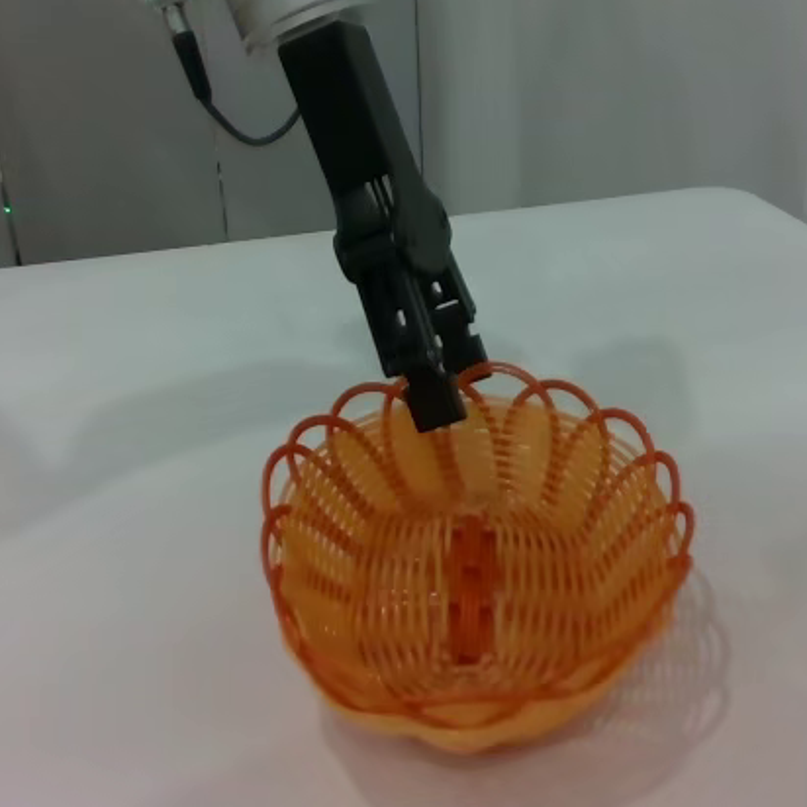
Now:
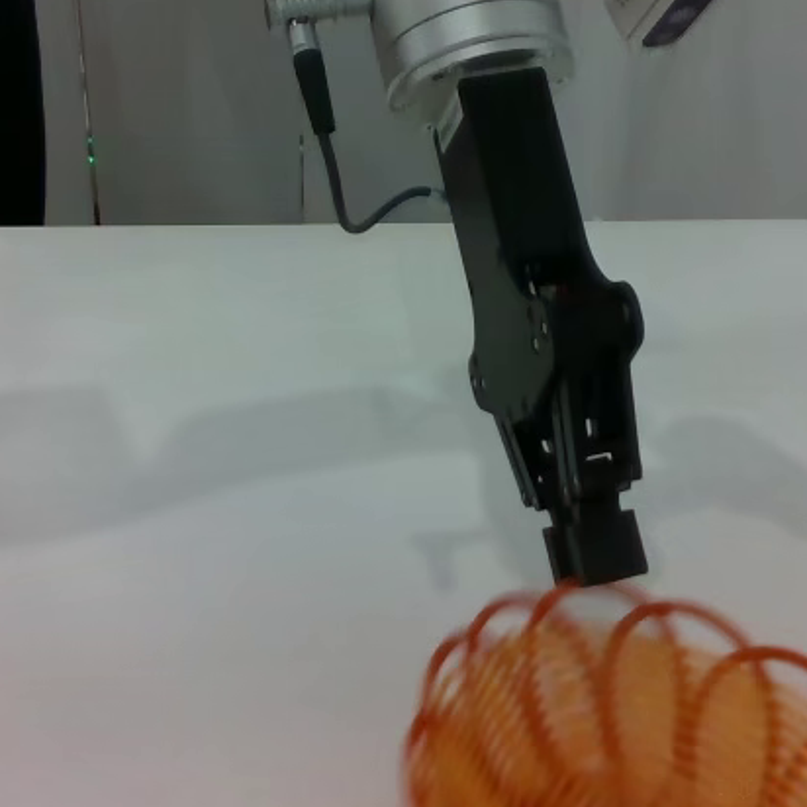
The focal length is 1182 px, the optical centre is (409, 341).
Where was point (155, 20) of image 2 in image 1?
[58, 63]
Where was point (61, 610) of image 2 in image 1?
[8, 632]
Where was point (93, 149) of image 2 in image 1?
[8, 200]
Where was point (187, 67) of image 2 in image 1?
[95, 106]
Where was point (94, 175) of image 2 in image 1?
[12, 224]
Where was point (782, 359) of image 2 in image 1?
[696, 317]
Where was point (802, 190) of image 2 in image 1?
[705, 159]
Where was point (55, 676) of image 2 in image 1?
[8, 696]
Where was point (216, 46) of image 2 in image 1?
[122, 82]
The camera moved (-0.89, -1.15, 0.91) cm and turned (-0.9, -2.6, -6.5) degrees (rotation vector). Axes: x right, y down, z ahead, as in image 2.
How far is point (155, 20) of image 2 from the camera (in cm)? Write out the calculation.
Same point in image 1: (58, 63)
Lens distortion: small
With the camera's turn undone = (58, 63) rotated by (0.9, 2.6, 6.5) degrees = (149, 12)
Shift in y = 12 − 20 = -8 px, too small to triangulate
Depth ≈ 133.0 cm
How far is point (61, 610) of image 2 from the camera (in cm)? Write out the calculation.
Same point in image 1: (8, 632)
Lens distortion: small
With the camera's turn undone = (8, 632) rotated by (0.9, 2.6, 6.5) degrees = (40, 565)
Shift in y = 565 − 610 = -45 px
Pixels from centre = 565 − 341 = 224 px
Depth = (focal length × move down − pixels from centre × move ahead) / shift = (1182 × (-1.15) − 224 × 0.91) / (-45) = (-1359.3 − 203.84) / (-45) = -1563.14 / (-45) = 34.7 cm
